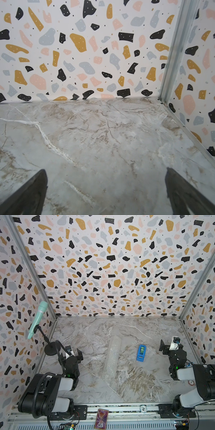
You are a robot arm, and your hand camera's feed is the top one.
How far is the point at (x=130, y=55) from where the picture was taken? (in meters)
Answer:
0.427 meters
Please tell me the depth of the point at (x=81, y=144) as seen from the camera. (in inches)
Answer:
11.3 inches
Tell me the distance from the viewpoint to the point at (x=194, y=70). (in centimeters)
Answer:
37.0 centimeters
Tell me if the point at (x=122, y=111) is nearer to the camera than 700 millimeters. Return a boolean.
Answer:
true
